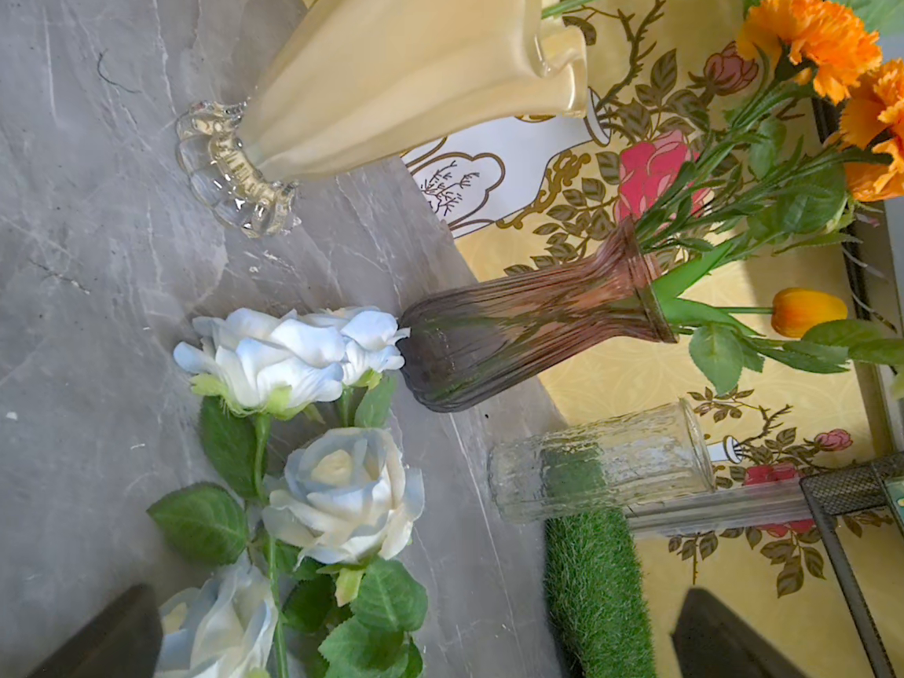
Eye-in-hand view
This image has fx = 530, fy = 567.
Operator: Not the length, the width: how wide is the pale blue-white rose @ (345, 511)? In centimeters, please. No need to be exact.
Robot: 7 cm
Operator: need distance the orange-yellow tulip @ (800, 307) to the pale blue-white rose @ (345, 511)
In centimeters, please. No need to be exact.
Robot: 34 cm
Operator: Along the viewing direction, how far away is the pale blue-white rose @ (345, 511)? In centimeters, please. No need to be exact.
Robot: 25 cm
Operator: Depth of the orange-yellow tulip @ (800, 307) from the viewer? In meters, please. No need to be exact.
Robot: 0.37 m
